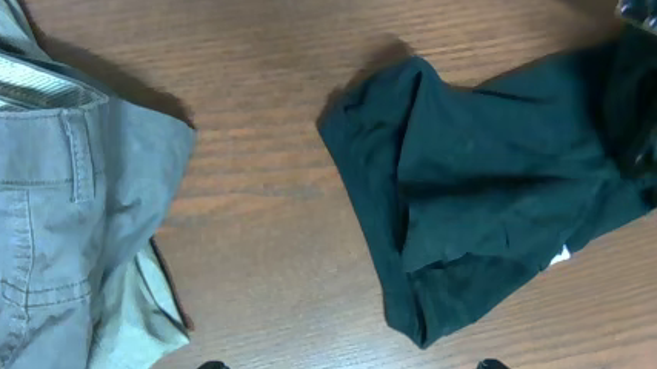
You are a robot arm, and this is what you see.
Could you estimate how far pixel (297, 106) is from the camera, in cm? 37.9
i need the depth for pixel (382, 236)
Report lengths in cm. 36.0
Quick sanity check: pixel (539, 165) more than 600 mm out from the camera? No.
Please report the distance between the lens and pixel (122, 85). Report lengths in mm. 373
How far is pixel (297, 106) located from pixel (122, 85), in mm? 127
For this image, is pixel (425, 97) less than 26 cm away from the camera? No.
